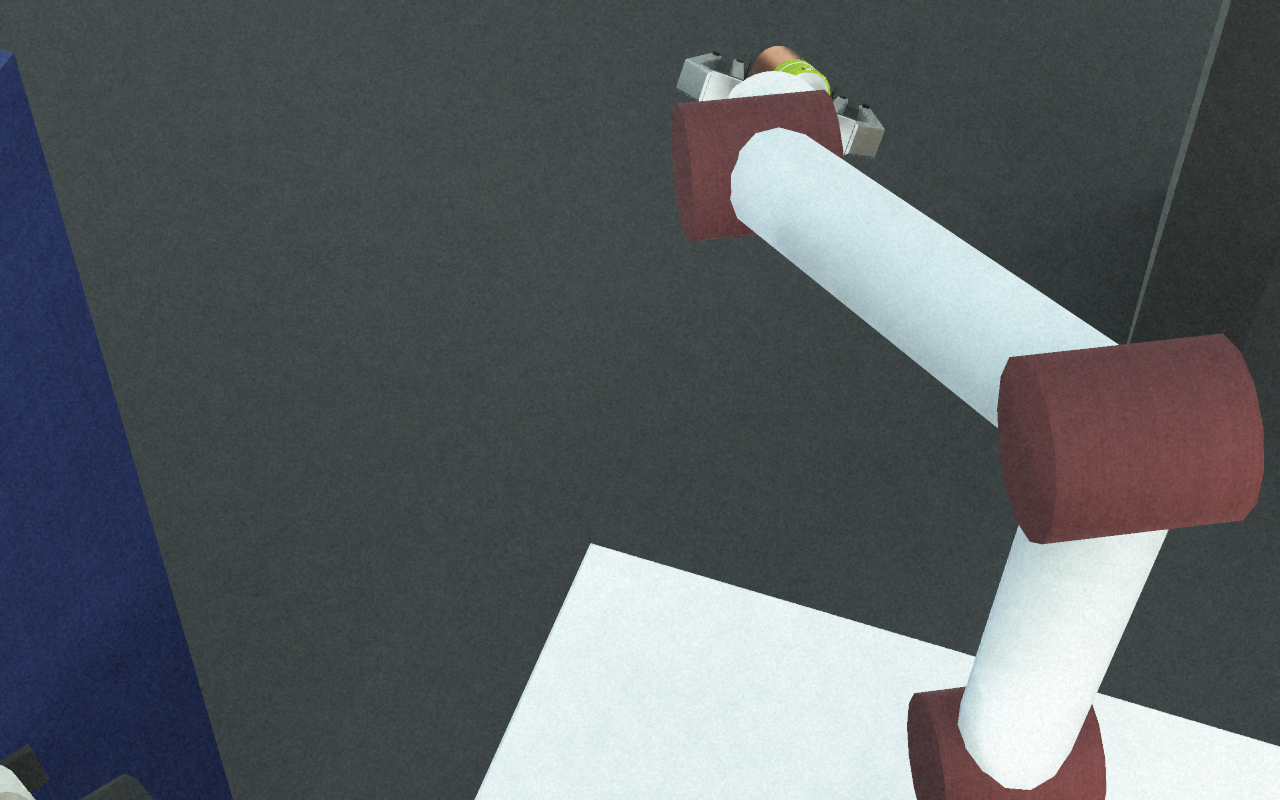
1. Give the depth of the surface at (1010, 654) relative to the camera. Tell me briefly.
Close to 2.8 ft.
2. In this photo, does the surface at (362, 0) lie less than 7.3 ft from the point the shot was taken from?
No
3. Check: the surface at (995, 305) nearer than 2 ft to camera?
No
